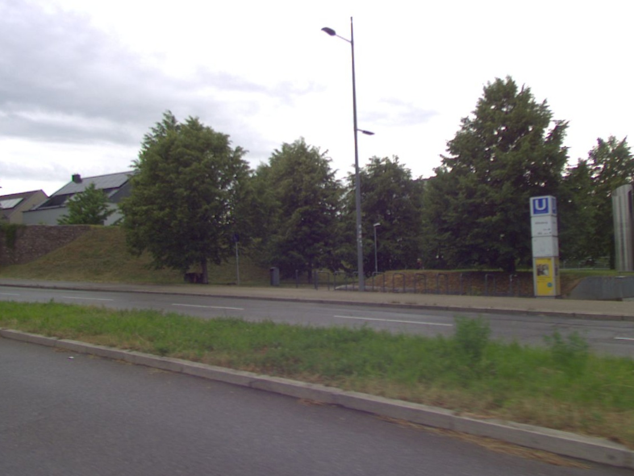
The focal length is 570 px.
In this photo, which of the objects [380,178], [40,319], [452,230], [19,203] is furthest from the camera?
[19,203]

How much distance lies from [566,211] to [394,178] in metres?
18.3

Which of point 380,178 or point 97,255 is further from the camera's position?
point 380,178

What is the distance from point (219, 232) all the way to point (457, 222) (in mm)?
12055

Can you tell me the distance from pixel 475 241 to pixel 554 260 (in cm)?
319

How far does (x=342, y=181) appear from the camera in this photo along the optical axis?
41395mm

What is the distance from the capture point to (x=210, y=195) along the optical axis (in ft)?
89.9

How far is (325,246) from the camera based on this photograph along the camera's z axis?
3433 centimetres

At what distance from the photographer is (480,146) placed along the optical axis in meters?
24.7

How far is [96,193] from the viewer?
151ft

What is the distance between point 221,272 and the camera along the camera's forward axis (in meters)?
38.4

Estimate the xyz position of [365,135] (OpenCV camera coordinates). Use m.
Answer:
(1.89, -3.83, 21.93)

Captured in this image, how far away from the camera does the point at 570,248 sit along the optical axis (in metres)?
25.3

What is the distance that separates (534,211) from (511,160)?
225 cm

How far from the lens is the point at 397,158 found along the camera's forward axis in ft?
133

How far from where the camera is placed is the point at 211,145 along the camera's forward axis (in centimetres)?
2862

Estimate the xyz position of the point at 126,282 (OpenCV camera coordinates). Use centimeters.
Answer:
(-1143, 259, 3414)

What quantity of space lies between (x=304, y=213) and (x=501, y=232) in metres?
13.4

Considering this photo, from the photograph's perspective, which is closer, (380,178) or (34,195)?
(380,178)

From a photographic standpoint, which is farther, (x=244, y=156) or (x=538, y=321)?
(x=244, y=156)

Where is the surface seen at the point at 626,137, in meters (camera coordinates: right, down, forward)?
(20.15, -6.33, 36.74)

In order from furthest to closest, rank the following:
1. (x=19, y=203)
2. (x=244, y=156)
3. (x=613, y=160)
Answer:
(x=19, y=203), (x=613, y=160), (x=244, y=156)

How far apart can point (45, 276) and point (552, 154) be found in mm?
30270
